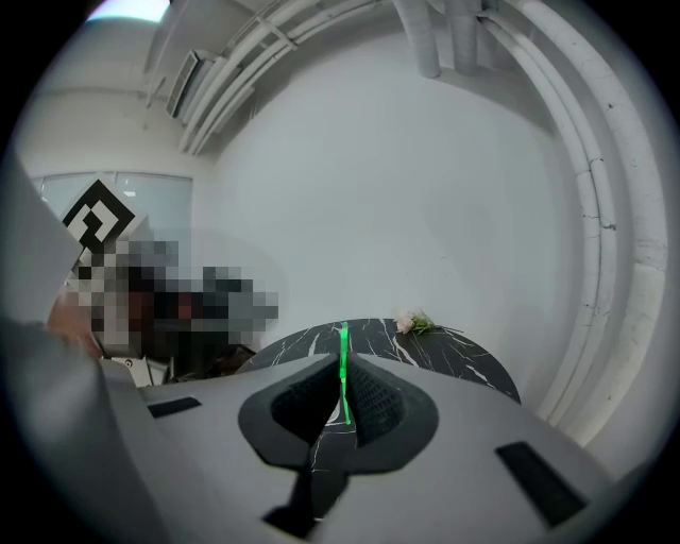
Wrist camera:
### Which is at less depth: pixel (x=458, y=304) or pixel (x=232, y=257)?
Looks like pixel (x=458, y=304).

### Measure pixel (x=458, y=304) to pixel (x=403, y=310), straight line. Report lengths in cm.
Around 26.4 cm.

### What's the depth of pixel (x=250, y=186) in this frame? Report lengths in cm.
Estimated at 130.7 cm.

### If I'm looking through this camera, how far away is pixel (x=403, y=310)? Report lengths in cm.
That's 76.8 cm.

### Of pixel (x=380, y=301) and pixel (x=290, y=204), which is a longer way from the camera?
Probably pixel (x=290, y=204).

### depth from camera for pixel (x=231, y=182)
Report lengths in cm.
Somewhere near 150.5 cm.

